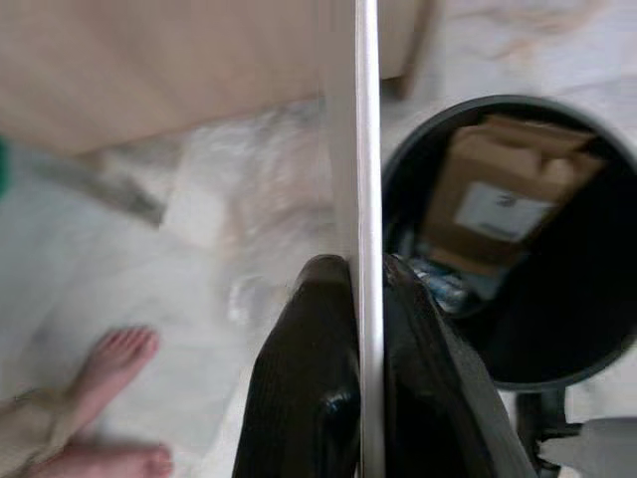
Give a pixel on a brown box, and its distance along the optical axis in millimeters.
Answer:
(504, 190), 480 millimeters

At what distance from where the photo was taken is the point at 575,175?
436mm

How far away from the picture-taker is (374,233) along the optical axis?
0.066 metres

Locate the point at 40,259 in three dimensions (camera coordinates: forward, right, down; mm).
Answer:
(814, -573, 45)

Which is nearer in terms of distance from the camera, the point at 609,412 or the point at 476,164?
the point at 476,164

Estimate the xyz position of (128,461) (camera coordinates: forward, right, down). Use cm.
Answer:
(63.4, -30.7, 35.5)

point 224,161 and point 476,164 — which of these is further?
point 224,161

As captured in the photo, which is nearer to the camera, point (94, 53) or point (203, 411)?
point (94, 53)

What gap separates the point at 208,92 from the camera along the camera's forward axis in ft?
1.953

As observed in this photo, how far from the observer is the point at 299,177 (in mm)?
674

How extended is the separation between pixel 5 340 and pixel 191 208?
0.465 m

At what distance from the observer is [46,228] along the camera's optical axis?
2.692 ft

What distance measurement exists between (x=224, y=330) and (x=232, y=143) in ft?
1.037

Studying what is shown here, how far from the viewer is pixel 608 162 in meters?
0.414

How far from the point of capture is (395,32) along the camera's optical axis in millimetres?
519

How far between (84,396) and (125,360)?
7.7cm

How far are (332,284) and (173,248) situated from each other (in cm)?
69.4

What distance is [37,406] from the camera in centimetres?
52.3
